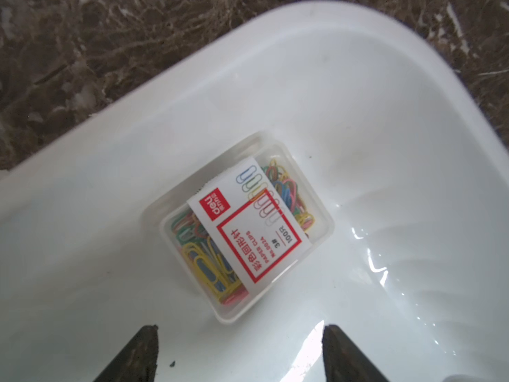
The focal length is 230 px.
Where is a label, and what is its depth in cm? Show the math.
Location: (258, 237)
Endpoints: (217, 176), (283, 271)
Size in the image = sqrt((283 - 217)**2 + (271 - 176)**2) = 116 px
Physical size ~ 4.9 cm
Distance from the camera = focal length * physical size / size in the image = 230 * 4.9 / 116 = 9.7 cm
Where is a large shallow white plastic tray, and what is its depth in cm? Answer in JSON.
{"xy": [44, 271], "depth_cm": 10.4}
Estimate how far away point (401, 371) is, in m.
0.137
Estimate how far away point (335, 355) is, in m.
0.083
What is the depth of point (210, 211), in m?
0.099
